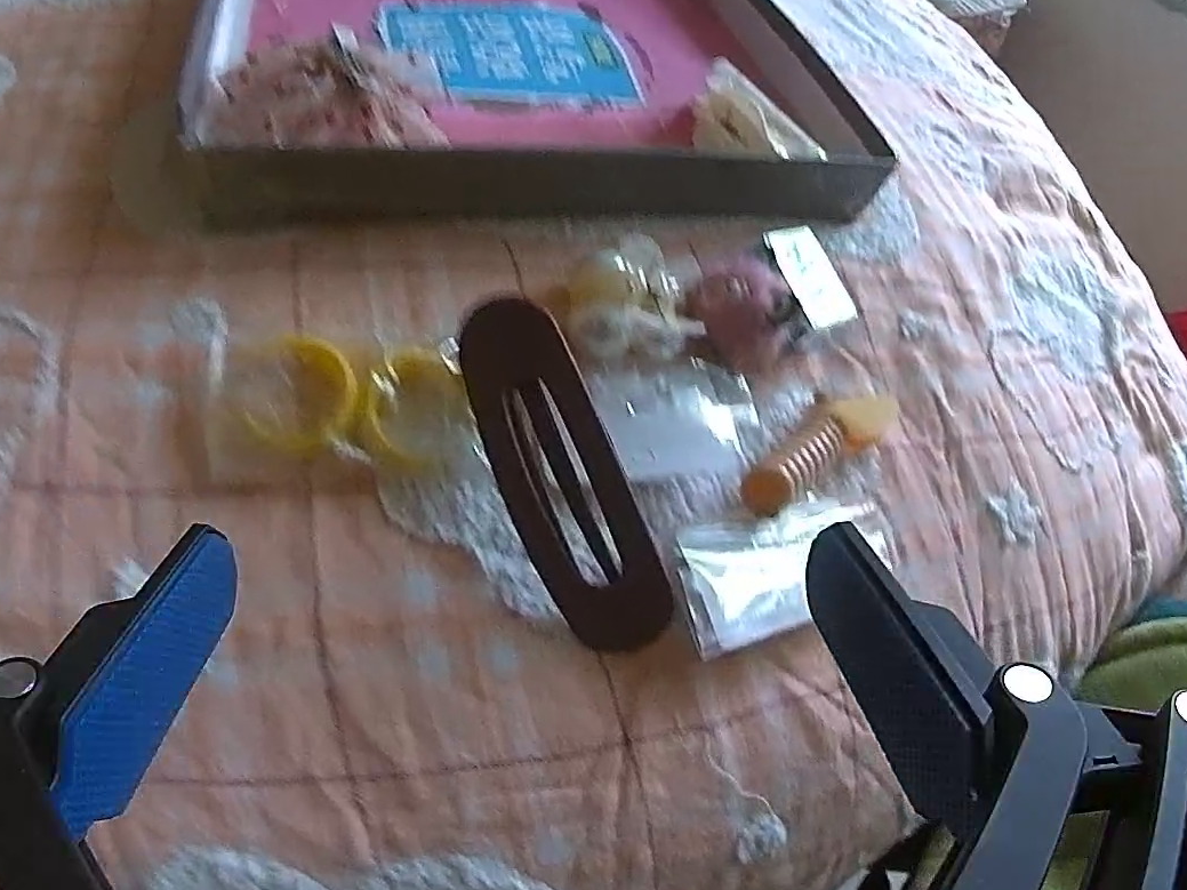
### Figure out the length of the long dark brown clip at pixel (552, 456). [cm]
11

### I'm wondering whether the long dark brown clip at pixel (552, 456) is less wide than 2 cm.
Nope

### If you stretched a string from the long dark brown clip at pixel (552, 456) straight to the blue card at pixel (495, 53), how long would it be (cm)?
21

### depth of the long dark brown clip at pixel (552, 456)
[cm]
19

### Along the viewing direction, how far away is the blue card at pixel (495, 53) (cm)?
32

